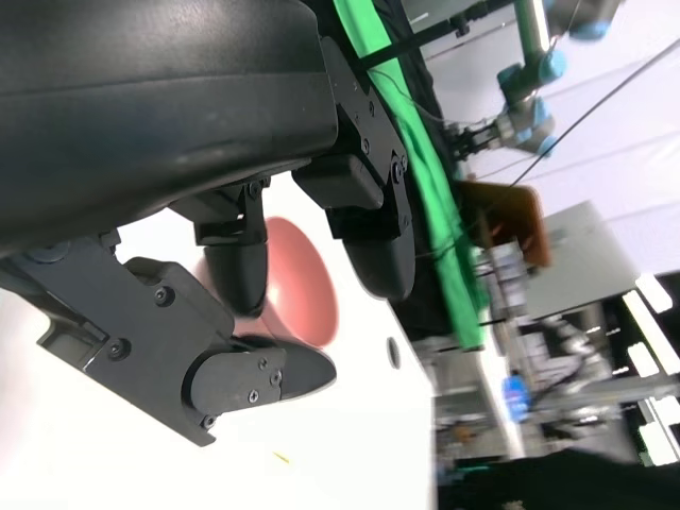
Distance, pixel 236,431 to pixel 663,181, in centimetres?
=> 235.6
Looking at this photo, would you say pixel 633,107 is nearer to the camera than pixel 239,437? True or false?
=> false
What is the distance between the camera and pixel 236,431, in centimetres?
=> 32.1
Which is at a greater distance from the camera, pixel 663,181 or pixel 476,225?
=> pixel 663,181
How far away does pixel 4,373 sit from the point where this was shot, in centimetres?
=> 19.9
